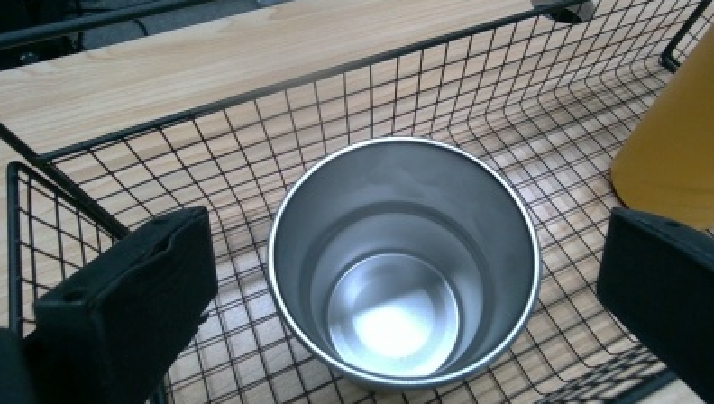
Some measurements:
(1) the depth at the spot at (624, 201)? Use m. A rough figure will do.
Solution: Close to 0.21 metres.
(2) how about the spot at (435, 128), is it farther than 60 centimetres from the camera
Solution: no
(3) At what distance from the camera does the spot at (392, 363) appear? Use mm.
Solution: It's roughly 173 millimetres from the lens.
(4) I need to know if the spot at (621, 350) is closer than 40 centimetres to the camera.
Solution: yes
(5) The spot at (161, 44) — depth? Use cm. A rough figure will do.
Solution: About 29 centimetres.
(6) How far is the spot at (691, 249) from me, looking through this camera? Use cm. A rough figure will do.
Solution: Somewhere near 6 centimetres.
